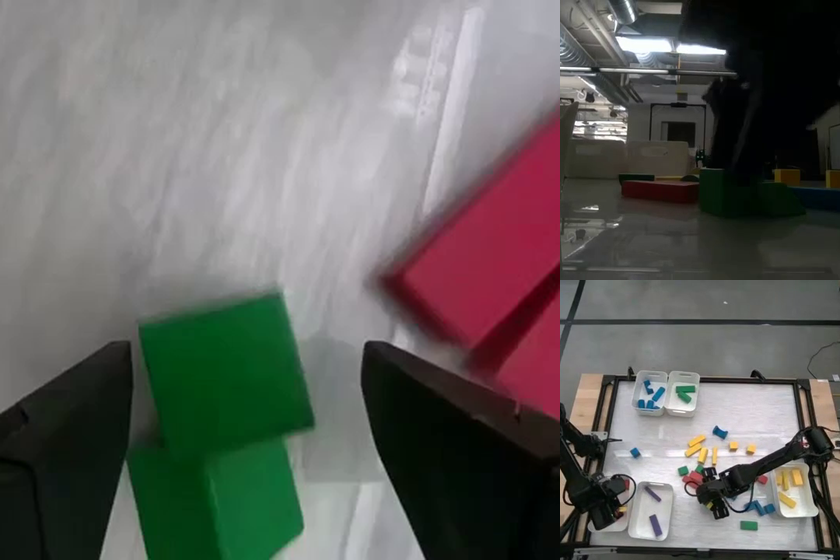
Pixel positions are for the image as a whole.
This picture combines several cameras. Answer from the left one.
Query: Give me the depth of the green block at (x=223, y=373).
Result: about 101 mm
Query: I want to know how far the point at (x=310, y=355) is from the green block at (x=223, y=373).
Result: about 39 mm
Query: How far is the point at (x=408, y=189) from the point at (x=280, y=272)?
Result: about 41 mm
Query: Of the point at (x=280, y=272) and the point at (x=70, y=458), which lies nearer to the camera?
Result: the point at (x=70, y=458)
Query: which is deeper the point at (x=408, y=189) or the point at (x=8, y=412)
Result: the point at (x=408, y=189)
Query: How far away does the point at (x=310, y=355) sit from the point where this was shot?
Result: about 134 mm
